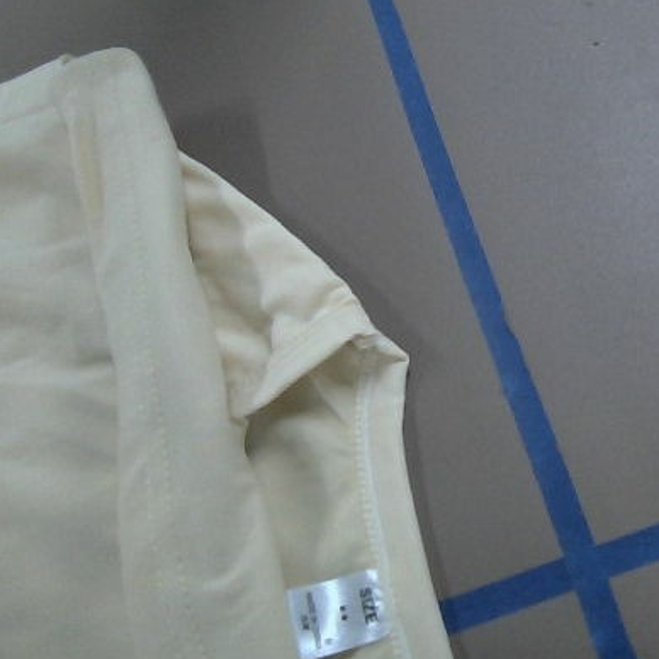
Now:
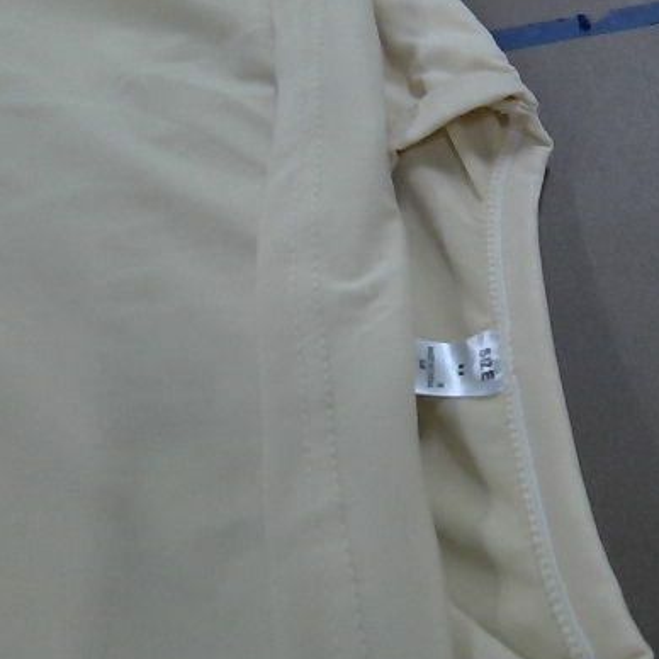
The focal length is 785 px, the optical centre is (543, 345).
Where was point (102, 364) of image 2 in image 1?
out of view
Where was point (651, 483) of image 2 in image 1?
out of view
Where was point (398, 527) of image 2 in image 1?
out of view
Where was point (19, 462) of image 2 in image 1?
out of view
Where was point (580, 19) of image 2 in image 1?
out of view
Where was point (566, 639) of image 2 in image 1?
out of view
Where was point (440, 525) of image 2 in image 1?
out of view
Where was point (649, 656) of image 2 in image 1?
out of view
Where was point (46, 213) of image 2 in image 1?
out of view
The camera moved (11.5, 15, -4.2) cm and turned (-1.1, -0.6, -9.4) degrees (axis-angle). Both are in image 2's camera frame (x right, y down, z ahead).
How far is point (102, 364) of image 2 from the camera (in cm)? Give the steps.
Same point in image 1: out of view, so can't triangulate
Depth ≈ 22.1 cm
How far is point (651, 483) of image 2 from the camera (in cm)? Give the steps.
Same point in image 1: out of view, so can't triangulate
Depth ≈ 20.8 cm
